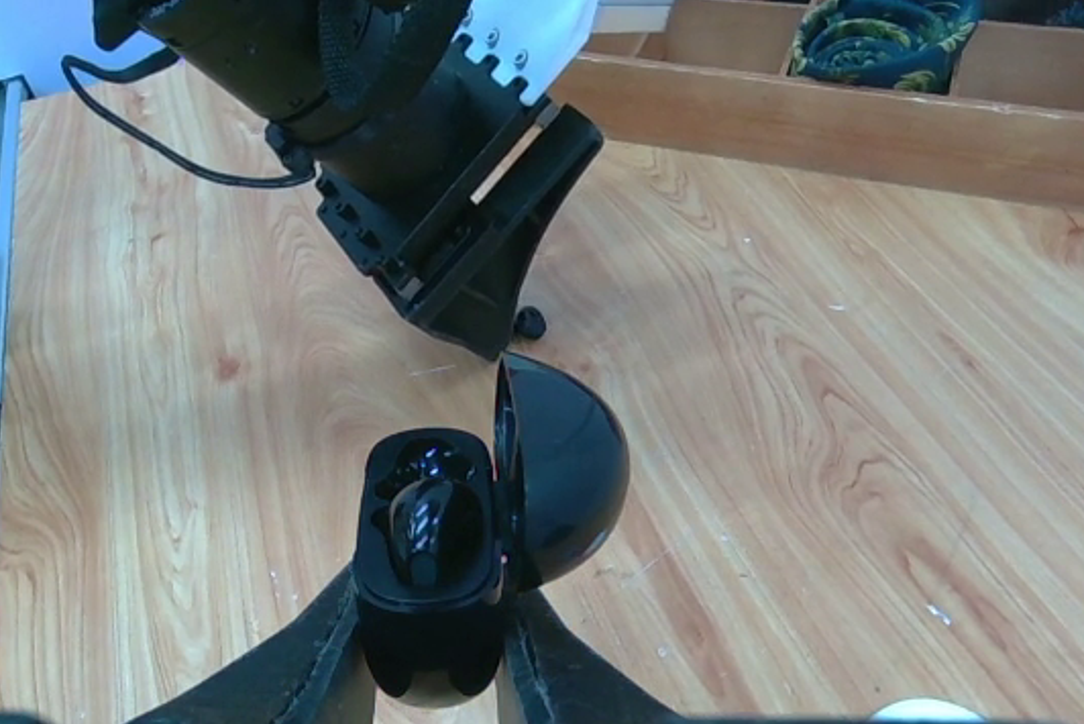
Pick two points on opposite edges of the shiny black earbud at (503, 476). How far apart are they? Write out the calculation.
Physical size ≈ 4.9 cm
Edges: (363, 650), (580, 382)
Size in the image = √((580 − 363)² + (650 − 382)²) = 345 px
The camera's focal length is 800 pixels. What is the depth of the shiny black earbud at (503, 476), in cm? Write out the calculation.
Distance from the camera = focal length × physical size / size in the image = 800 × 4.9 / 345 = 11.4 cm
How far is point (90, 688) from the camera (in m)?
0.302
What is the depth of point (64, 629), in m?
0.319
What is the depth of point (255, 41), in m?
0.223
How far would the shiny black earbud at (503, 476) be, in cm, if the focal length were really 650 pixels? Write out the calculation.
Distance from the camera = focal length × physical size / size in the image = 650 × 4.9 / 345 = 9.2 cm
